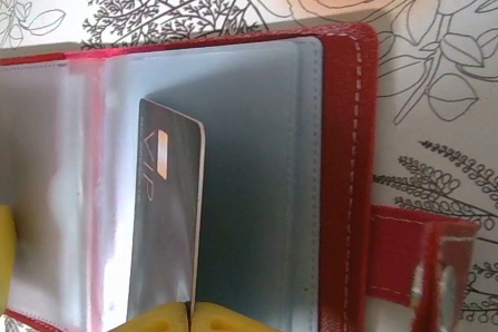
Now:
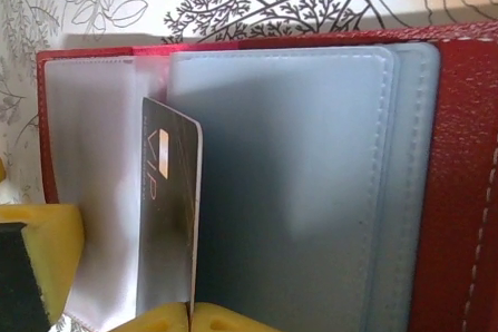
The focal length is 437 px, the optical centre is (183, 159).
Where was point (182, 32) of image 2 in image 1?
[100, 35]
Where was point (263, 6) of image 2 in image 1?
[170, 8]
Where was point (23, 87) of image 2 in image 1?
out of view
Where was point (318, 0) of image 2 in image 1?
[212, 1]
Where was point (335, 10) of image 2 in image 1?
[226, 8]
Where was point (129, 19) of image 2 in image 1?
[47, 28]
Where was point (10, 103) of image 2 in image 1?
out of view
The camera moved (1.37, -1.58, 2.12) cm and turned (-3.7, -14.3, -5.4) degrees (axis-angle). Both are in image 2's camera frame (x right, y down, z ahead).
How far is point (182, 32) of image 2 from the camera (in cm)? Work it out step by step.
Same point in image 1: (100, 35)
Lens distortion: small
Corrected for the turn = (100, 35) rotated by (3.7, 14.3, 5.4) degrees = (223, 3)
Shift in x = 223 - 182 = 41 px
Pixels from centre = 223 - 183 = 40 px
Depth = (focal length * move right - pixels from centre * move ahead) / shift = (437 * 1.37 - 40 * 2.12) / 41 = (598.69 - 84.8) / 41 = 513.89 / 41 = 12.5 cm
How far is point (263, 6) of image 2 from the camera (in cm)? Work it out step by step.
Same point in image 1: (170, 8)
Lens distortion: small
Corrected for the turn = (170, 8) rotated by (3.7, 14.3, 5.4) degrees = (298, -25)
Shift in x = 298 - 263 = 35 px
Pixels from centre = 298 - 183 = 115 px
Depth = (focal length * move right - pixels from centre * move ahead) / shift = (437 * 1.37 - 115 * 2.12) / 35 = (598.69 - 243.8) / 35 = 354.89 / 35 = 10.1 cm
